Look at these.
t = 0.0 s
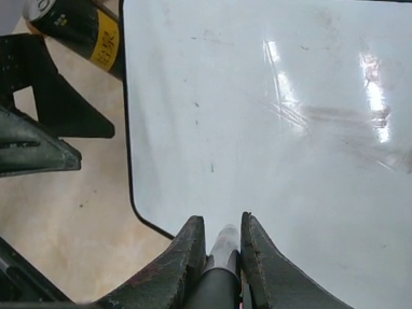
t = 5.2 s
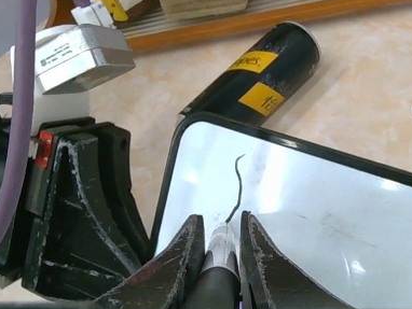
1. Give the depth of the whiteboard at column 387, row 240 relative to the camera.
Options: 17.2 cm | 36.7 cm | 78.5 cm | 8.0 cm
17.2 cm
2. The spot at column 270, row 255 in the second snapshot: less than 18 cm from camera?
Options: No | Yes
Yes
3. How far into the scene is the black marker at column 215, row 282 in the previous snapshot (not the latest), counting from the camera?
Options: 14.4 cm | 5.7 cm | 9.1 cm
9.1 cm
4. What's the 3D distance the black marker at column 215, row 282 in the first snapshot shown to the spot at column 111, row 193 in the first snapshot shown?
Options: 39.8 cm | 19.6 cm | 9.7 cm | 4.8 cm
39.8 cm
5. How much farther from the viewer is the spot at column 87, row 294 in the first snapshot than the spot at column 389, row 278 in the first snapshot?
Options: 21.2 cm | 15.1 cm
21.2 cm
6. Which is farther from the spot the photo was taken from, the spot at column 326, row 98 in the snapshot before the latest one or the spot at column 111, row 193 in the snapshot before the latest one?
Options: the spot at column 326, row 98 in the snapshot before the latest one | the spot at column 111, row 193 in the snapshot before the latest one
the spot at column 111, row 193 in the snapshot before the latest one
